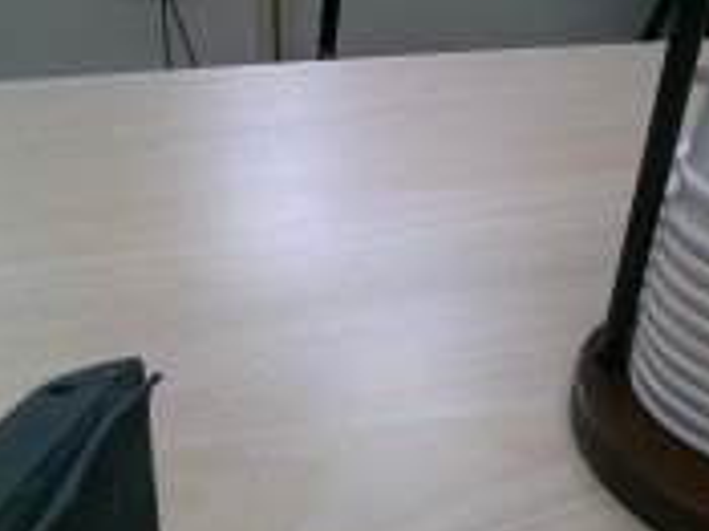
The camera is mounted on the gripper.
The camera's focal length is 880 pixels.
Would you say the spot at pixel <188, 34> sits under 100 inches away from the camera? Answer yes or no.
Yes.
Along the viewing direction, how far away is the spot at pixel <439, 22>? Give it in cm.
Around 157.8 centimetres.
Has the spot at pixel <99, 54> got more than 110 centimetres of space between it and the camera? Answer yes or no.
Yes.
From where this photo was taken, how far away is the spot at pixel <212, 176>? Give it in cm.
Around 35.8 centimetres.
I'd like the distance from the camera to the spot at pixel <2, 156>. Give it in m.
Around 0.375 metres.
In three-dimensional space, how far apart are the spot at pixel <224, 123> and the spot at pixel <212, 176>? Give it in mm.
Around 65 millimetres.
